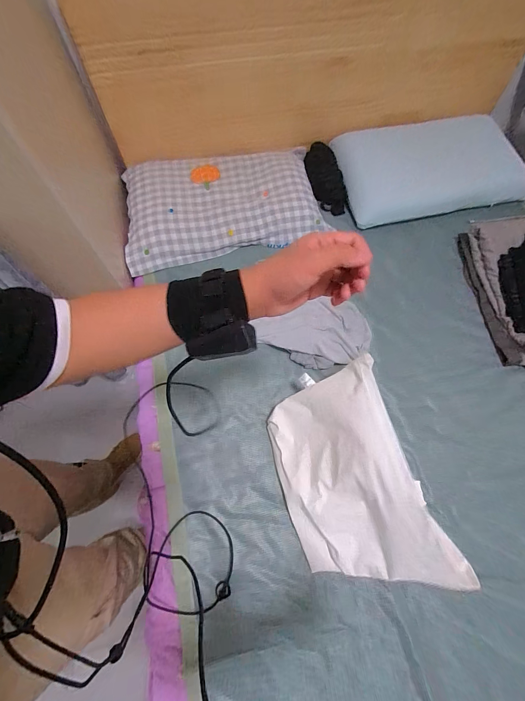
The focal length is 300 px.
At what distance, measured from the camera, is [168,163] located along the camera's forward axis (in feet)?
3.61

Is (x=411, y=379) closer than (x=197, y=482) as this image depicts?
No

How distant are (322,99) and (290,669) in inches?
64.37

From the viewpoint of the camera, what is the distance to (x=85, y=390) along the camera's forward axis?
4.384 feet

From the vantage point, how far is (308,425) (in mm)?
705

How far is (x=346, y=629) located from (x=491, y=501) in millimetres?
465

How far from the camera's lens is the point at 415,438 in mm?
820

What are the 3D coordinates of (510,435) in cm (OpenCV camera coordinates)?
(69.4, 23.9, 83.7)

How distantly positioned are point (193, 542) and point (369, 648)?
17.21 inches

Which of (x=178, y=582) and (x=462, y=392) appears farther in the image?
(x=462, y=392)

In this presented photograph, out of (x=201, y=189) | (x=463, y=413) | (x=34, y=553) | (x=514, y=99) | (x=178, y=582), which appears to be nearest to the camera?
(x=34, y=553)

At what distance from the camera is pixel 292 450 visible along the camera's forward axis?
734 millimetres

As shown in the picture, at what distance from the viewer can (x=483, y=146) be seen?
1.12 metres

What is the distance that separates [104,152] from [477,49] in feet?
4.37

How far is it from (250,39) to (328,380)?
1.00 m

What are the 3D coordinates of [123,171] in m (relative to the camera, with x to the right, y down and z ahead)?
(-0.530, -0.679, 1.138)

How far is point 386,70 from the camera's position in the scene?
3.370ft

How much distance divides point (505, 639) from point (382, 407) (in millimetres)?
581

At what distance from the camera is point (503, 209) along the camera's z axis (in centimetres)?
112.1

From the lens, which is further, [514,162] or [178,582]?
[514,162]

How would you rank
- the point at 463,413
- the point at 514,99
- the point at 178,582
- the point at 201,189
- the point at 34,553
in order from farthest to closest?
the point at 514,99 → the point at 201,189 → the point at 463,413 → the point at 178,582 → the point at 34,553

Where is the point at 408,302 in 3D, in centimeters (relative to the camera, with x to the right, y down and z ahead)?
(47.5, -15.5, 97.0)

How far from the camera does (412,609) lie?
0.66 m
